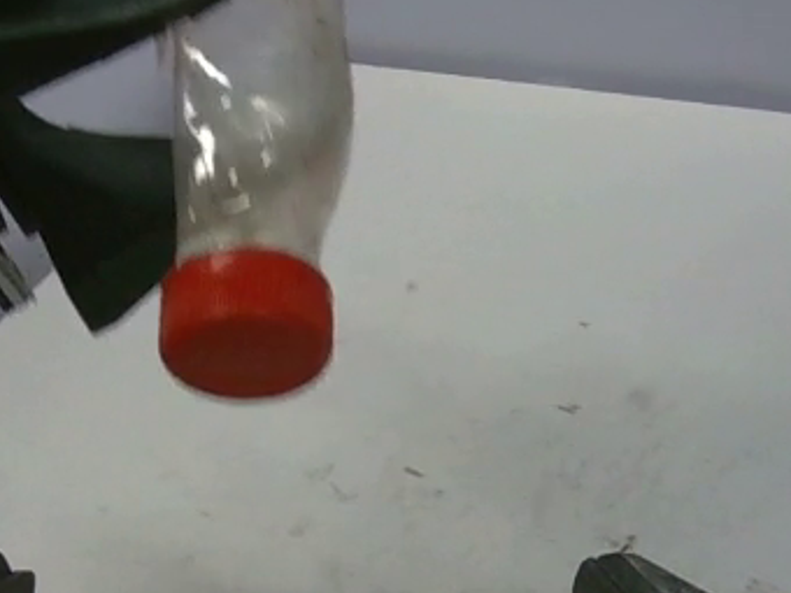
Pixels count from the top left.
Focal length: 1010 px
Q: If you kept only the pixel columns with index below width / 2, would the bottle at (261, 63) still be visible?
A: yes
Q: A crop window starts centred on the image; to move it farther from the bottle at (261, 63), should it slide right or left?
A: right
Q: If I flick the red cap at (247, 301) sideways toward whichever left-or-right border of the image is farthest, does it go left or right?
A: right
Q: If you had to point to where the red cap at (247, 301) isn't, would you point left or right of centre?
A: right
